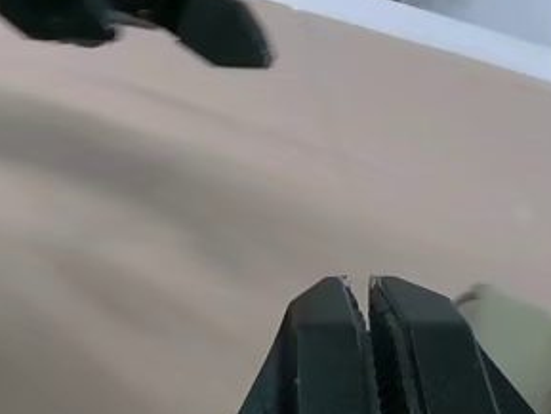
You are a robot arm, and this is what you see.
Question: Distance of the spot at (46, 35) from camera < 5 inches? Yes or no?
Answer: No

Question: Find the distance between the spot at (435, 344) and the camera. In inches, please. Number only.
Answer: 3.0

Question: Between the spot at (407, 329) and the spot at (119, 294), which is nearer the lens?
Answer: spot at (407, 329)

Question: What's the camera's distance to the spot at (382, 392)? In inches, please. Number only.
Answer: 3.0

